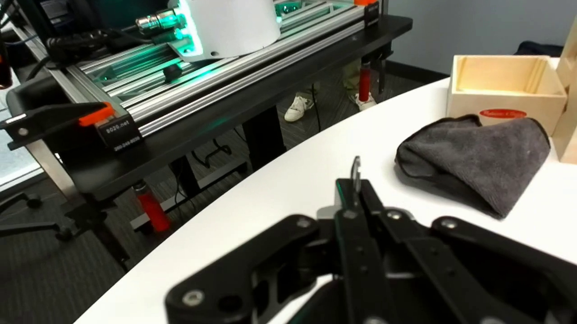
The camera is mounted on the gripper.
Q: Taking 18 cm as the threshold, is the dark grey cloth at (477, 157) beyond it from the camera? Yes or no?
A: yes
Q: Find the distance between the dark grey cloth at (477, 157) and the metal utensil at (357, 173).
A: ~26.9 cm
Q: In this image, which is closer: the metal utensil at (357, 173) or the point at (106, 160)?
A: the metal utensil at (357, 173)
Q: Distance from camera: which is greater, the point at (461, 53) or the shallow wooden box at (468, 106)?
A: the point at (461, 53)
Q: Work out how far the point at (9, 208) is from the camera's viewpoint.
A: ~176.2 cm
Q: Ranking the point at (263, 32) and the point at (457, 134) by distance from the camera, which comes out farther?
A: the point at (263, 32)
